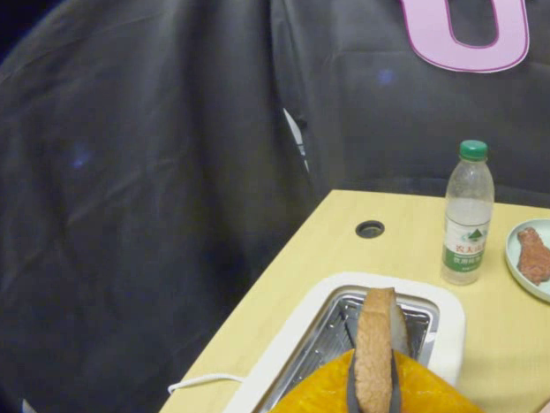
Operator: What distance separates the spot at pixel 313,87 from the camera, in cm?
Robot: ~68.5cm.
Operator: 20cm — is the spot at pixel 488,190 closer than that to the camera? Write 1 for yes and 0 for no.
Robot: 0
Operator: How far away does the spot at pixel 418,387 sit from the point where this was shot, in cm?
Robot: ~8.0cm.
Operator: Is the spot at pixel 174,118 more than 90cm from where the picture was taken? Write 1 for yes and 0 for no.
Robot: 0
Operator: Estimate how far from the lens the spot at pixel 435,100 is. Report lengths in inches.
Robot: ~22.2in.
